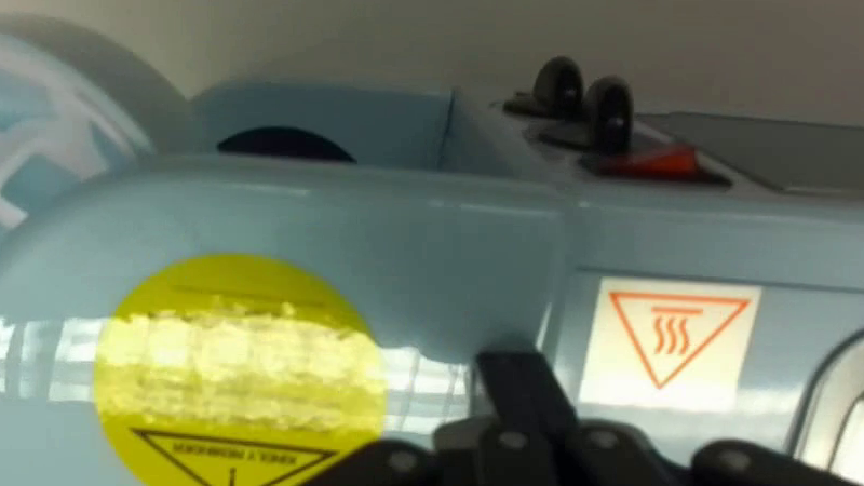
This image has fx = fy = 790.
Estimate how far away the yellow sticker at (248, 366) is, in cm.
18.3
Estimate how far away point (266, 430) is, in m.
0.177
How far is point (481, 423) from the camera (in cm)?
14.6
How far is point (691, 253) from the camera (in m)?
0.170
